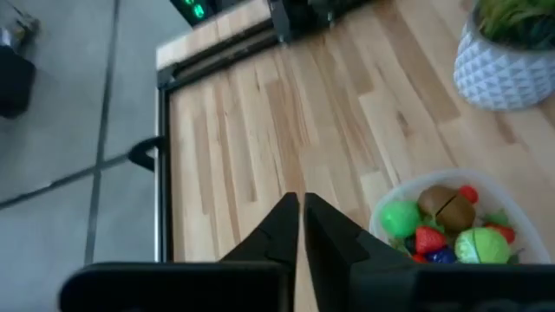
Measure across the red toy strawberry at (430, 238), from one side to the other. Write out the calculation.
Actual size ≈ 2.9 cm
Edge pixels: (430, 227), (430, 251)
Apparent size = 251 - 227 = 24 px
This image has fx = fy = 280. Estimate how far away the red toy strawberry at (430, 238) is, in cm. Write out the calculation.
Distance from the camera = focal length * actual size / apparent size = 280 * 2.9 / 24 = 33.8 cm
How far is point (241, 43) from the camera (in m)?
0.64
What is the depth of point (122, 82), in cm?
223.9
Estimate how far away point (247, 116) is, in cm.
56.9
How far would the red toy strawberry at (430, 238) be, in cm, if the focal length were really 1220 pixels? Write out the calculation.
Distance from the camera = focal length * actual size / apparent size = 1220 * 2.9 / 24 = 147.4 cm
